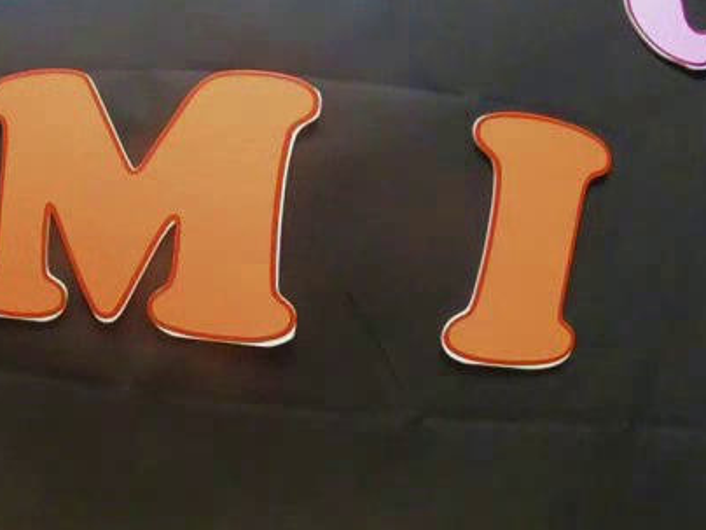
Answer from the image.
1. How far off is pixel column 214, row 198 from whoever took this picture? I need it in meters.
0.521 m.
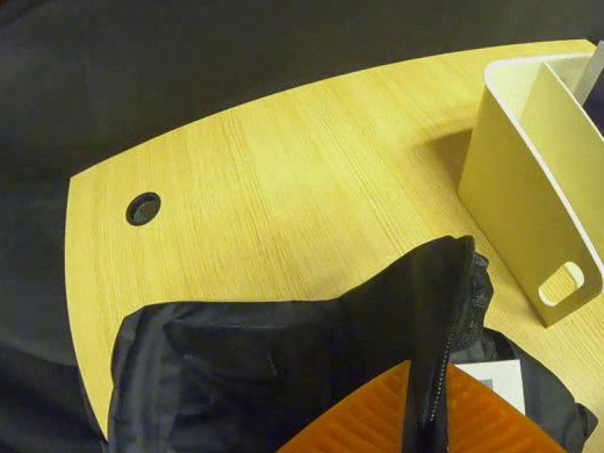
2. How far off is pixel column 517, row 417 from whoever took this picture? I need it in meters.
0.084 m.
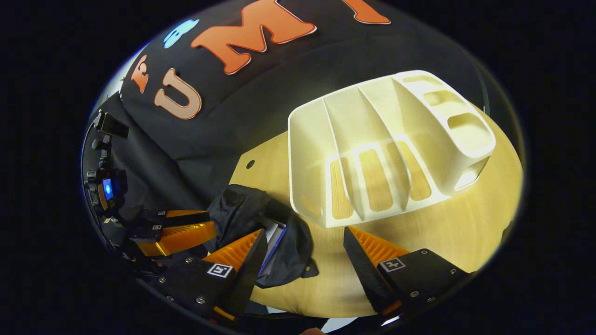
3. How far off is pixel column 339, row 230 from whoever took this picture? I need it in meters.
0.256 m.
